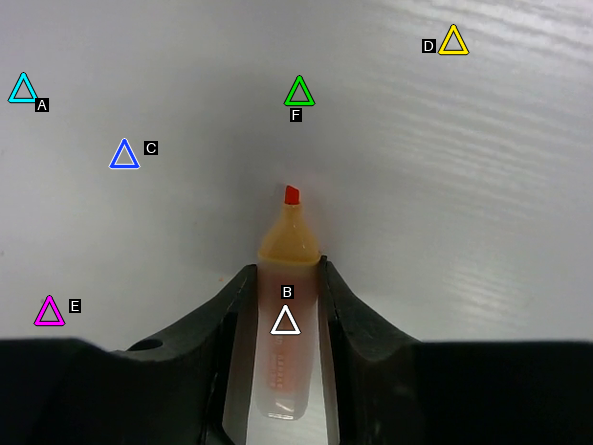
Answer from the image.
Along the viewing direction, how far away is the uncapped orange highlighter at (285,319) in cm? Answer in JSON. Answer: {"estimate_cm": 14.9}
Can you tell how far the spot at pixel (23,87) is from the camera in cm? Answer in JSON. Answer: {"estimate_cm": 14.4}
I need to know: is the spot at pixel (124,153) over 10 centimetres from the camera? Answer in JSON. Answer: {"estimate": true}
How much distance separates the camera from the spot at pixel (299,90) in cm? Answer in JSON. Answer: {"estimate_cm": 13.1}
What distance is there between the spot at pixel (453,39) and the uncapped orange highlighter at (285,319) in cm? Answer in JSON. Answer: {"estimate_cm": 11.6}
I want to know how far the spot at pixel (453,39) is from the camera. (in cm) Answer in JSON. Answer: {"estimate_cm": 11.9}
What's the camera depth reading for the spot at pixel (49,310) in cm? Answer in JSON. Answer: {"estimate_cm": 18.2}
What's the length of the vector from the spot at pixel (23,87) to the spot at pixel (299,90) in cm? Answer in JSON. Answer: {"estimate_cm": 10.6}
